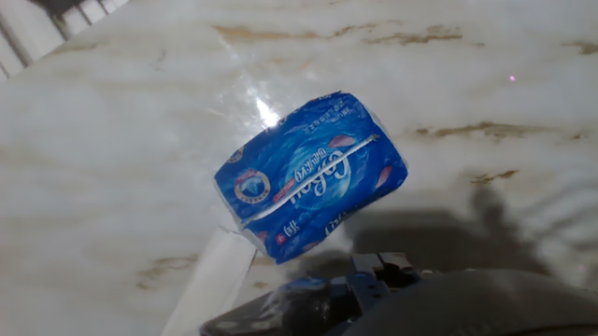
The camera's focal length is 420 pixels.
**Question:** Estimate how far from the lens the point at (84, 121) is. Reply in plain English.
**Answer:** Roughly 0.389 m.

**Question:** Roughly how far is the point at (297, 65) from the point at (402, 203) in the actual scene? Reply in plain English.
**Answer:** About 0.161 m.

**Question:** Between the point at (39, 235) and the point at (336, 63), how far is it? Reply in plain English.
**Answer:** The distance is about 0.316 m.

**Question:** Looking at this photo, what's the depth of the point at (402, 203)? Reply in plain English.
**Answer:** Somewhere near 0.396 m.

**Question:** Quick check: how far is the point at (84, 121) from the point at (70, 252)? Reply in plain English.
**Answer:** It comes to 0.120 m.

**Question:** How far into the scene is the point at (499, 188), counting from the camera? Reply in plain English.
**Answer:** Roughly 0.397 m from the viewpoint.

